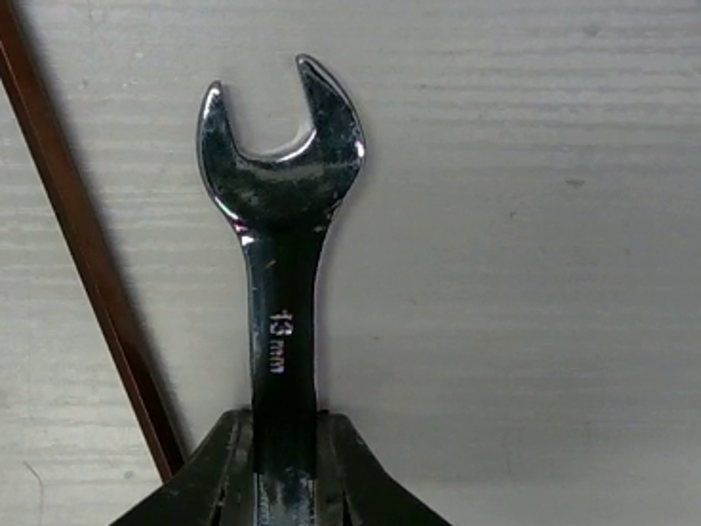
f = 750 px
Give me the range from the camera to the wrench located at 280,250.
The wrench located at 280,250 lies at roughly 13.3 cm from the camera.

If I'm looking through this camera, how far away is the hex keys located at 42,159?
The estimated depth of the hex keys located at 42,159 from the camera is 12.9 cm.

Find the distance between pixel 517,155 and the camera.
Pixel 517,155 has a depth from the camera of 13.8 cm.

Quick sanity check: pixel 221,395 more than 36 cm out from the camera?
No.

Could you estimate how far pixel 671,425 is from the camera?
Pixel 671,425 has a depth from the camera of 15.3 cm.

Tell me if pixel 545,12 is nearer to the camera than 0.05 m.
No.

